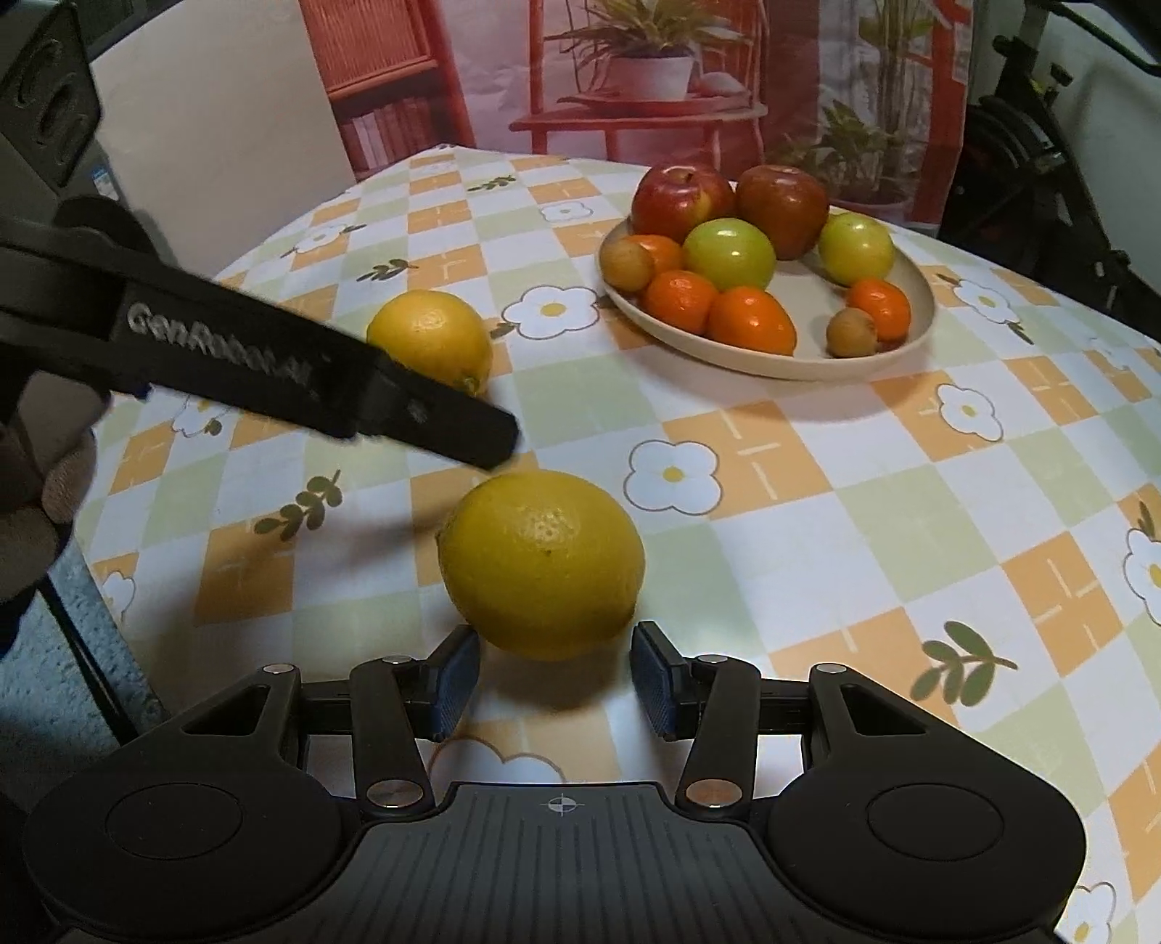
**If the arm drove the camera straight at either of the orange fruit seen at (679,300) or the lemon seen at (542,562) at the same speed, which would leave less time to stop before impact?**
the lemon

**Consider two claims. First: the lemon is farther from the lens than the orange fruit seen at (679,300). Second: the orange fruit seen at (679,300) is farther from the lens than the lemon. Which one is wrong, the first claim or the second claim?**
the first claim

